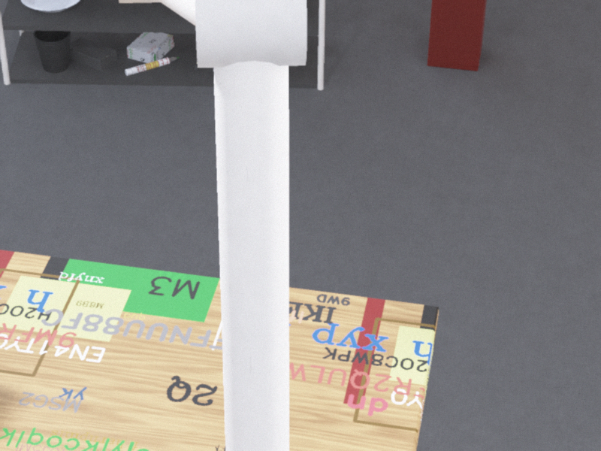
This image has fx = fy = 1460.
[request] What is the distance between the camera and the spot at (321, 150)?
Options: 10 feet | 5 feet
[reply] 10 feet
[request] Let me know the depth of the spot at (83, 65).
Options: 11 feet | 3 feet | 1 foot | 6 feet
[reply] 11 feet
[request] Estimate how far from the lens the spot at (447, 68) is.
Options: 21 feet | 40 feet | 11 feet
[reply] 11 feet
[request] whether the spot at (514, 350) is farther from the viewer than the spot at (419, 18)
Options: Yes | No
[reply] No
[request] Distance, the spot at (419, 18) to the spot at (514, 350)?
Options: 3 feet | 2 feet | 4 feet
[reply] 4 feet
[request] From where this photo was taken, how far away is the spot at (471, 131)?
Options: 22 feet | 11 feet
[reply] 11 feet
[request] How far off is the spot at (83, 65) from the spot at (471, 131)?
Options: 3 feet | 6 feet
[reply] 3 feet
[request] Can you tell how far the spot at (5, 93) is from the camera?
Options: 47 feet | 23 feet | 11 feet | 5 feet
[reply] 11 feet
